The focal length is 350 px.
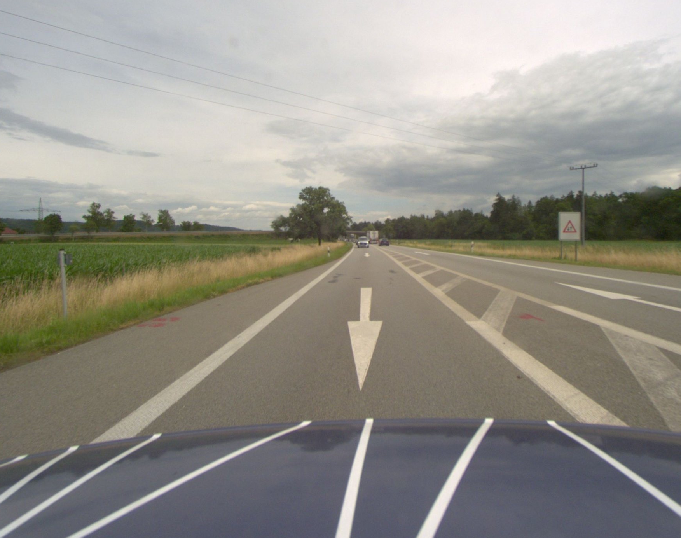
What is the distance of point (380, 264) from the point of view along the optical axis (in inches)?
815

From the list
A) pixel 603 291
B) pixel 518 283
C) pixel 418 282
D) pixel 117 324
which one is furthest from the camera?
pixel 418 282

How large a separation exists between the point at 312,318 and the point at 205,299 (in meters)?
4.08

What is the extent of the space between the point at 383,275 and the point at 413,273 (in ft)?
4.30

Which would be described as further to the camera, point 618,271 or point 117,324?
point 618,271

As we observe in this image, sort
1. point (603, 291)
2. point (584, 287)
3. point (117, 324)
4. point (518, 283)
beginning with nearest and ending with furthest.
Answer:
1. point (117, 324)
2. point (603, 291)
3. point (584, 287)
4. point (518, 283)

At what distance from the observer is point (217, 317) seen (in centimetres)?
818

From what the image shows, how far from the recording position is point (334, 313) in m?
8.07

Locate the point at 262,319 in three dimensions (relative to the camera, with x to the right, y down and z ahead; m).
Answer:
(-1.61, 1.04, 7.79)

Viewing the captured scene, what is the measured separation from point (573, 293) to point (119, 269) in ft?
66.2

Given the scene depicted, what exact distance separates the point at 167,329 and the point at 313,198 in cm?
6033

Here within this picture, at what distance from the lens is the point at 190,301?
987 cm

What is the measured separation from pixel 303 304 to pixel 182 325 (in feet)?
9.50

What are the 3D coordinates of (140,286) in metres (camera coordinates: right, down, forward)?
(-6.20, 0.51, 11.76)

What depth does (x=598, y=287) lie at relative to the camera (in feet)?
31.3

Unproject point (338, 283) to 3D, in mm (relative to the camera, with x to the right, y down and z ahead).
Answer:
(-25, 503, 13566)

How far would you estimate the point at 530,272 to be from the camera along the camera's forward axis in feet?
44.0

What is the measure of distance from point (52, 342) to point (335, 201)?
65.6 meters

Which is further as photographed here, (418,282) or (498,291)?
(418,282)

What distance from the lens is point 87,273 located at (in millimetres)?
17175

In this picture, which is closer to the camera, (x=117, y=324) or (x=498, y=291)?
(x=117, y=324)

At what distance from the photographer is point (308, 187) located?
67121 millimetres

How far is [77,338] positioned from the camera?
6.33m
